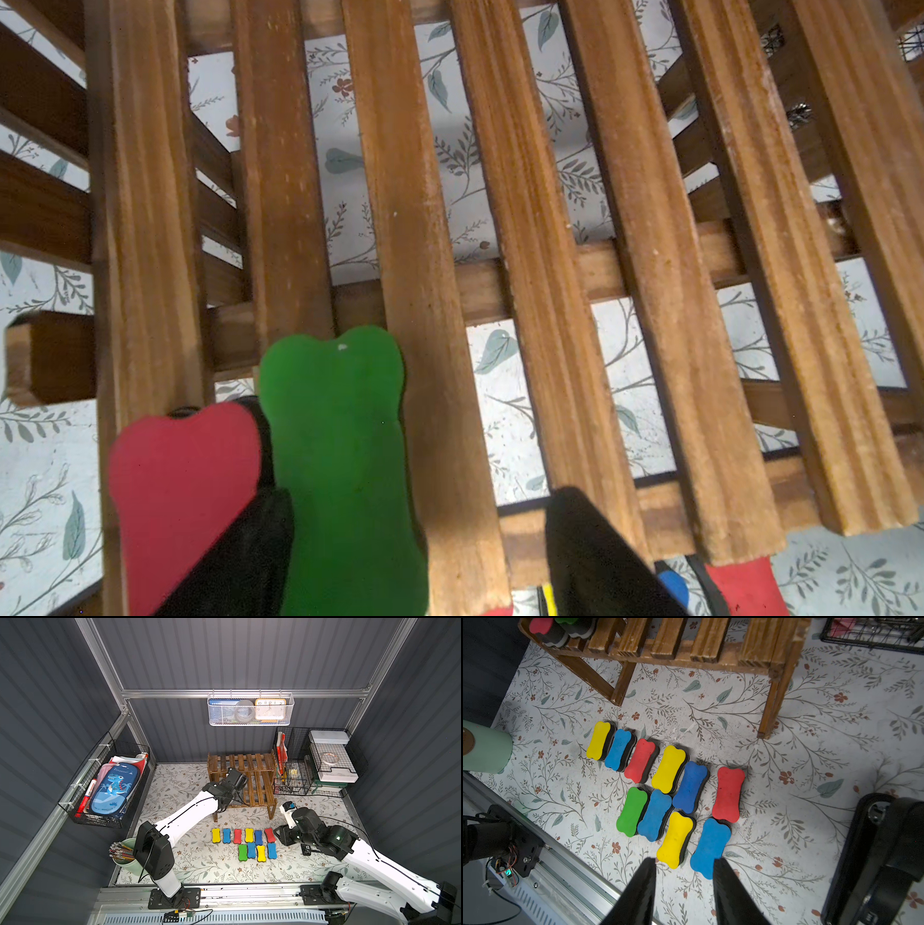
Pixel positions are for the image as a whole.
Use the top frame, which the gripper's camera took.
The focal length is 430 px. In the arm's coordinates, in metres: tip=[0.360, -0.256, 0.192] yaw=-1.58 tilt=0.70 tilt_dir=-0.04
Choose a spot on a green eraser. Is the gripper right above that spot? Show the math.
Green eraser: pixel (340, 481)
Where the gripper would land: (412, 499)
Gap right in the picture ~ -0.017 m
Gap up in the picture ~ 0.004 m
Picture right, in the arm's axes = (cos(yaw), sin(yaw)) = (cos(-1.58), sin(-1.58)) = (-0.009, -1.000)
Picture up, in the arm's axes = (-sin(yaw), cos(yaw)) = (1.000, -0.009)
Move = gap right * picture right + gap up * picture up = -0.017 * (-0.009, -1.000) + 0.004 * (1.000, -0.009) = (0.004, 0.017) m
New position = tip + move = (0.360, -0.256) + (0.004, 0.017) = (0.364, -0.239) m
Length of the move = sqrt(0.004**2 + 0.017**2) = 0.017 m
Lined up (within 0.02 m)? 0.017 < 0.02, so yes
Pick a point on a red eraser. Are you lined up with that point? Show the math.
Red eraser: pixel (187, 481)
Where the gripper would land: (412, 499)
Gap right in the picture ~ -0.055 m
Gap up in the picture ~ 0.003 m
Picture right, in the arm's axes = (cos(yaw), sin(yaw)) = (cos(-1.58), sin(-1.58)) = (-0.009, -1.000)
Picture up, in the arm's axes = (-sin(yaw), cos(yaw)) = (1.000, -0.009)
Move = gap right * picture right + gap up * picture up = -0.055 * (-0.009, -1.000) + 0.003 * (1.000, -0.009) = (0.003, 0.055) m
New position = tip + move = (0.360, -0.256) + (0.003, 0.055) = (0.363, -0.201) m
Length of the move = sqrt(0.003**2 + 0.055**2) = 0.055 m
Lined up (within 0.02 m)? 0.055 >= 0.02, so no
